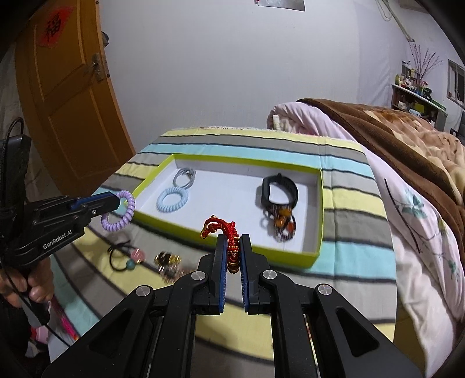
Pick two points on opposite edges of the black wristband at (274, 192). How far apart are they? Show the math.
Real size ≈ 5.4 cm
Edges: (261, 192), (298, 192)
Size in the image = 298 - 261 = 37 px
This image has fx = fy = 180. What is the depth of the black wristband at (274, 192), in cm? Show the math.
Depth = focal length · real size / size in the image = 180 · 5.4 / 37 = 26.3 cm
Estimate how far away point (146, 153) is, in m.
0.444
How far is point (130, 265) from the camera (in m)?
0.196
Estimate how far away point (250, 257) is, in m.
0.092
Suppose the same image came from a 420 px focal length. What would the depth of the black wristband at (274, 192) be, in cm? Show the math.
Depth = focal length · real size / size in the image = 420 · 5.4 / 37 = 61.3 cm
